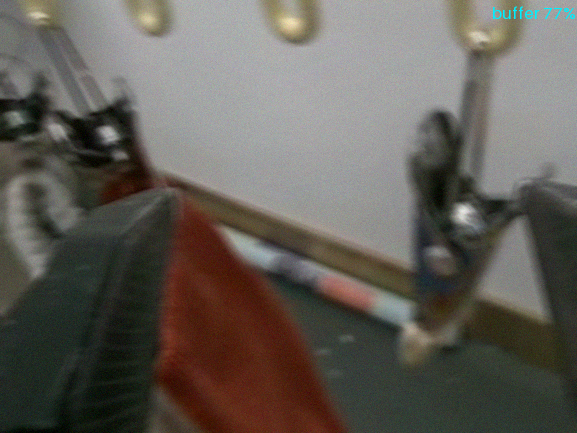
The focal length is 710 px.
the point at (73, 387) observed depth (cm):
6.5
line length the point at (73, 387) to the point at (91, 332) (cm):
0.6
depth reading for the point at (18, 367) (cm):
6.6
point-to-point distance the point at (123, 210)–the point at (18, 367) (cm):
3.1
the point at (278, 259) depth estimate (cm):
123.5
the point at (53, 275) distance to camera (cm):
7.7
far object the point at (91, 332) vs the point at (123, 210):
point at (123, 210)
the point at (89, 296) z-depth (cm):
7.3
